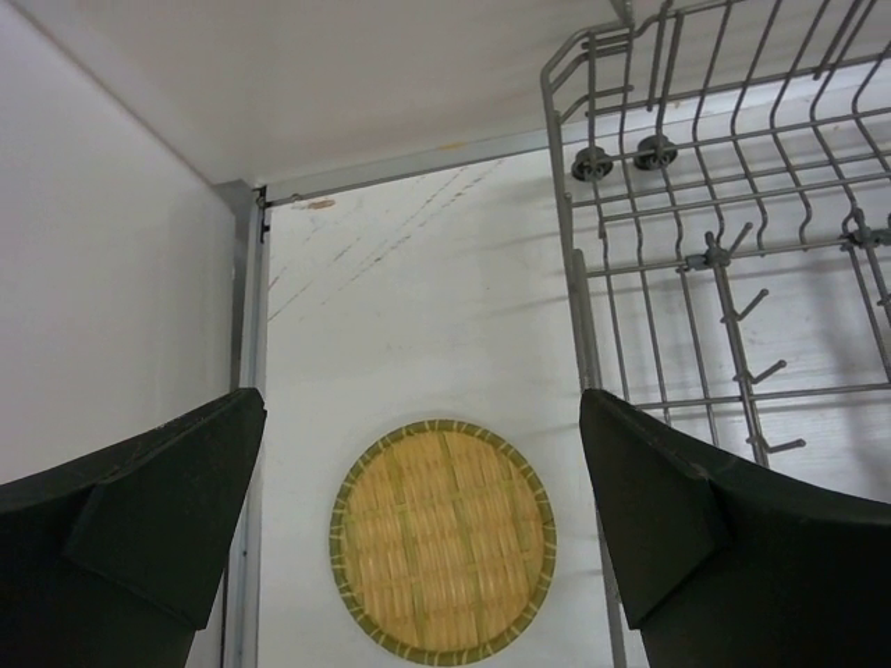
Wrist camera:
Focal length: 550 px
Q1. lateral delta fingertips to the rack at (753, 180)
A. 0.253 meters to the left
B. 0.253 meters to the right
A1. B

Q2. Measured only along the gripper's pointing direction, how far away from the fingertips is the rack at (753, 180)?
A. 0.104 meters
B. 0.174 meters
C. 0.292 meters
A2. C

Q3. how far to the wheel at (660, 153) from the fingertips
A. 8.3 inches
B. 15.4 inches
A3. B

